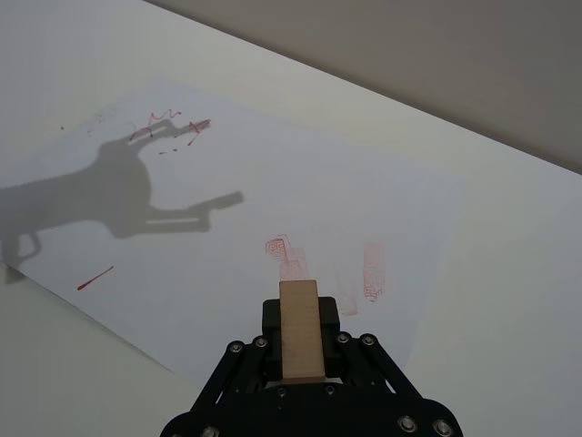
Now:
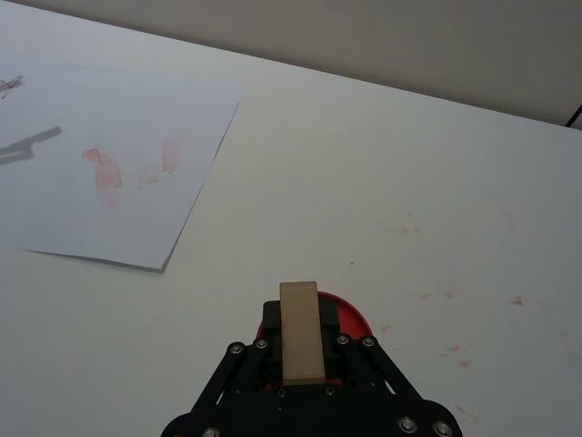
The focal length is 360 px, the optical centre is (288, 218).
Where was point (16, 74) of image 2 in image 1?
[205, 116]
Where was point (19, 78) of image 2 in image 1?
[207, 122]
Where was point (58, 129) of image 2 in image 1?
[239, 196]
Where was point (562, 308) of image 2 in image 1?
out of view
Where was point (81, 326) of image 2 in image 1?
out of view
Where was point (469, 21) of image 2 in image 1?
out of view
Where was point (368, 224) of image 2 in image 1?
out of view
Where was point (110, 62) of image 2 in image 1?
[305, 115]
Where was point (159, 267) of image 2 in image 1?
out of view
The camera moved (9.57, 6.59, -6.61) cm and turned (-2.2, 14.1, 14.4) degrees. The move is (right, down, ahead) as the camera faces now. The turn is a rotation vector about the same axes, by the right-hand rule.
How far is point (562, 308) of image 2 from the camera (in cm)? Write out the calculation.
Match in image 1: out of view, so can't triangulate
Estimated depth ≈ 22.3 cm
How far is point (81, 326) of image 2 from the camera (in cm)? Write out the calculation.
Match in image 1: out of view, so can't triangulate
Estimated depth ≈ 19.6 cm
